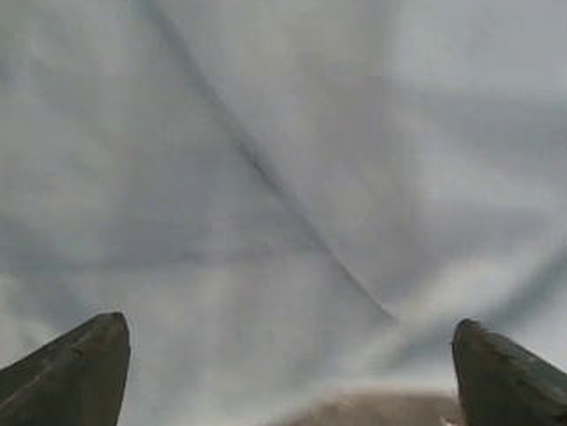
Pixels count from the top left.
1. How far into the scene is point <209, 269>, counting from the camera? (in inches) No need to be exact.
8 inches from the camera.
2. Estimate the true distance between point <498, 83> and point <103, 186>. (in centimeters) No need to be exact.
Estimated: 11 centimeters.
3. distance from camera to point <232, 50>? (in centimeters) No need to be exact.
That's 19 centimeters.
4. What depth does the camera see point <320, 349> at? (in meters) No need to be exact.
The camera is 0.20 meters from point <320, 349>.
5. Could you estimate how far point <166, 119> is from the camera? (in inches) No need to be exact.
It's roughly 7 inches from the lens.
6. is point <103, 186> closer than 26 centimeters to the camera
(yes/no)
Yes.
